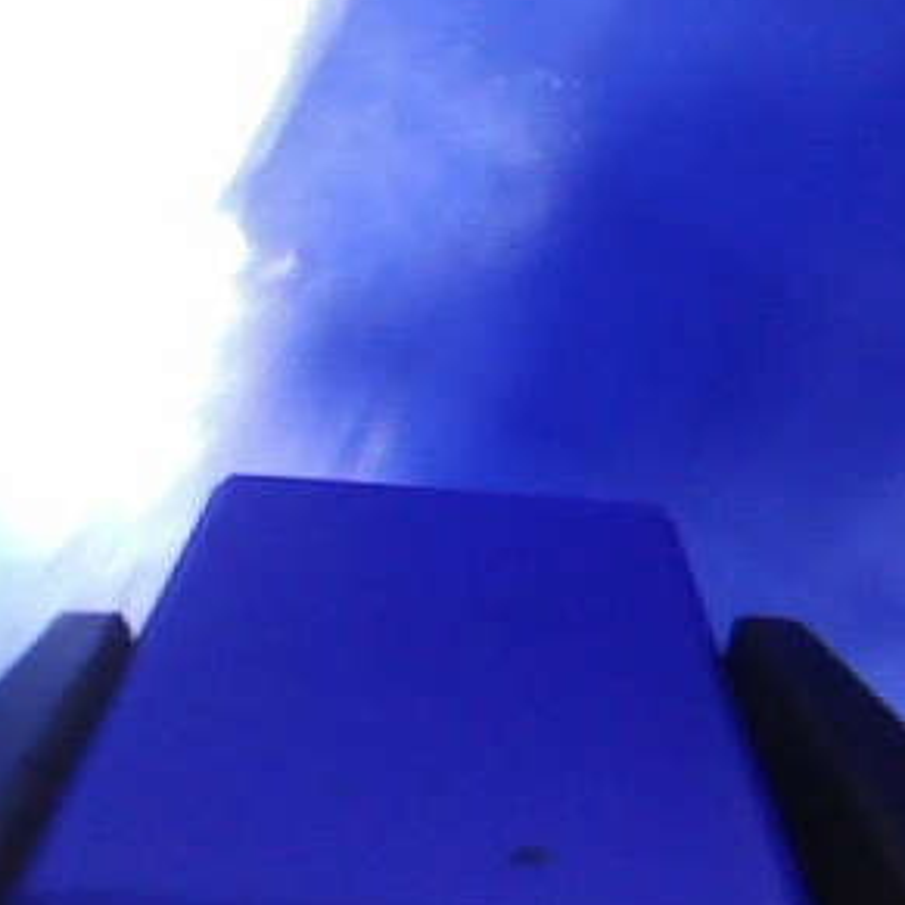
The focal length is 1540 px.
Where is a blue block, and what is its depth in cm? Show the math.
Position in the image: (412, 856)
Edge pixels: (60, 811), (766, 811)
Span in the image = 766 - 60 = 706 px
True span ≈ 4.1 cm
Distance = focal length × true span / span in the image = 1540 × 4.1 / 706 = 8.9 cm
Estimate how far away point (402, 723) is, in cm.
9.7
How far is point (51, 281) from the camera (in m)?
0.200
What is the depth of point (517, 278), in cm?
19.6
